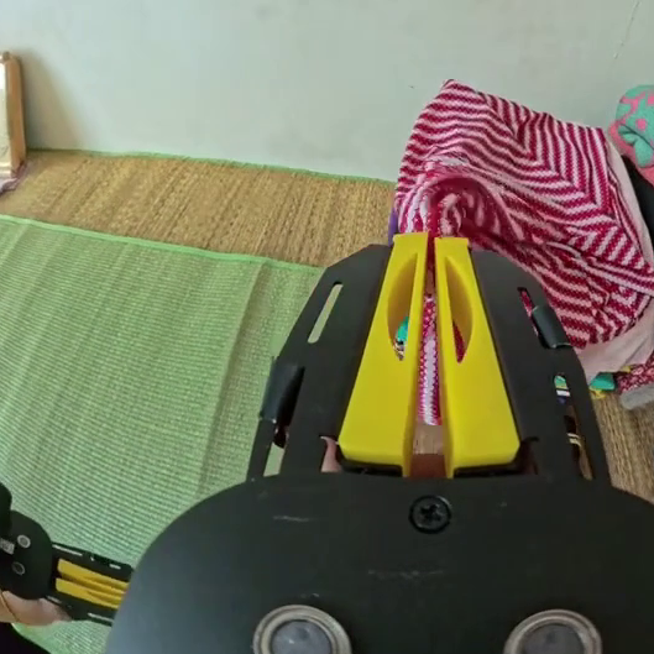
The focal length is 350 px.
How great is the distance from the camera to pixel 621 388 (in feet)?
1.06

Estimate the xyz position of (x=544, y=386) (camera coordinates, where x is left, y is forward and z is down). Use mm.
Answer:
(-45, 65, 15)

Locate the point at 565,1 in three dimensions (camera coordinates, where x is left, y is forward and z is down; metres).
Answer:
(-0.299, 0.253, -0.435)

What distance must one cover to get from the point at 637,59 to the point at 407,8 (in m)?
0.38

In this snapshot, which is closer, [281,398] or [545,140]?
[281,398]

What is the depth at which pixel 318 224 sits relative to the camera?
0.56 metres

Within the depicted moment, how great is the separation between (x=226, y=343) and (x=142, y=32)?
545 millimetres

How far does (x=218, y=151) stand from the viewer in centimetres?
62.8

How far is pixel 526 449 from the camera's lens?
2.36 inches

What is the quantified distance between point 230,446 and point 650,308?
45.7cm

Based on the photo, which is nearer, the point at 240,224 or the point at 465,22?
the point at 465,22

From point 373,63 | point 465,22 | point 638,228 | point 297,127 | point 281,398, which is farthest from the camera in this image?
point 297,127

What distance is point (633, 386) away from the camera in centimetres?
30.4

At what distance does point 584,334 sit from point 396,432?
0.26 meters

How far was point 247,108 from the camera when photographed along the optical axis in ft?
1.76

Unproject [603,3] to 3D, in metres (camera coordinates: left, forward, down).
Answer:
(-0.356, 0.229, -0.438)

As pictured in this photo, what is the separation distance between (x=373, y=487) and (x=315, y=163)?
0.64 m

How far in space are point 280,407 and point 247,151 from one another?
653 millimetres

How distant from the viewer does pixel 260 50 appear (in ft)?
1.45

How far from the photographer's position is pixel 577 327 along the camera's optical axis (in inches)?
9.21

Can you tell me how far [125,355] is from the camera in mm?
439

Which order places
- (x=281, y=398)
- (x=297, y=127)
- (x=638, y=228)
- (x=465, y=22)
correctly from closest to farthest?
(x=281, y=398) < (x=638, y=228) < (x=465, y=22) < (x=297, y=127)

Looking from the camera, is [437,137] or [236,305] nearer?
[437,137]
